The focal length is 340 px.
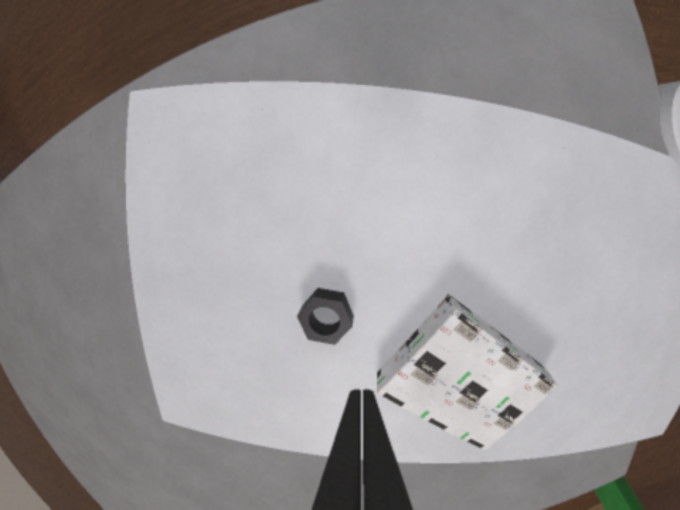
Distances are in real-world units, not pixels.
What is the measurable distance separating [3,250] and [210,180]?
14.70 inches

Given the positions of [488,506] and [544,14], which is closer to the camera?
[544,14]

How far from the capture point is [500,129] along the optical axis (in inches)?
9.01

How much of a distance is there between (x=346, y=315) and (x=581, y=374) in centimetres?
25.5

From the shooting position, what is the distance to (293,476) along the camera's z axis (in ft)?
1.154

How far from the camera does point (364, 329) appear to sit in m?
0.285

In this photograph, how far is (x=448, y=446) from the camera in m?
0.316

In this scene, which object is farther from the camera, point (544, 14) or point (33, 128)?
point (33, 128)

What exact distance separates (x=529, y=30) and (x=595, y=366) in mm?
327

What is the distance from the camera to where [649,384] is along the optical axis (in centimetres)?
27.5

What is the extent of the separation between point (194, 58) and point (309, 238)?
0.181 metres

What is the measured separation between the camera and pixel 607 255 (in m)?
0.244

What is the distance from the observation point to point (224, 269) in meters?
0.284

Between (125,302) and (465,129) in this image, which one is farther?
(125,302)

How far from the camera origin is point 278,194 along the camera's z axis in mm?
261

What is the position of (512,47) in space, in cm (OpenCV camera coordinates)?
(13.0, -16.2, 20.9)

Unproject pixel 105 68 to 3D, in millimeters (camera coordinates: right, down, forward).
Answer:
(-868, -668, 926)

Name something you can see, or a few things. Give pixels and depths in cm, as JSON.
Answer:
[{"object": "nut", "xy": [320, 327], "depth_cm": 27.8}, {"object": "box", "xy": [463, 376], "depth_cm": 25.3}]
